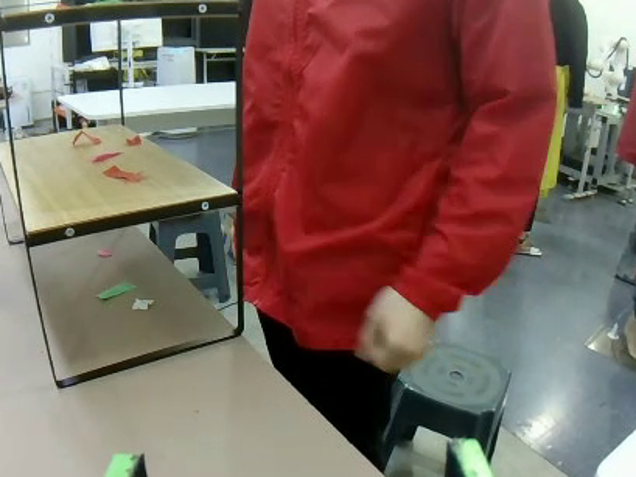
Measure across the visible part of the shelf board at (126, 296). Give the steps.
Physical size ≈ 19.3 cm
Endpoints: (43, 315), (191, 283)
Size in the image = √((191 − 43)² + (315 − 283)²) = 151 px
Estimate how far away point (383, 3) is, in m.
0.491
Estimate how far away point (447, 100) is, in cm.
53.5
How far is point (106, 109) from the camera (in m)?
1.922
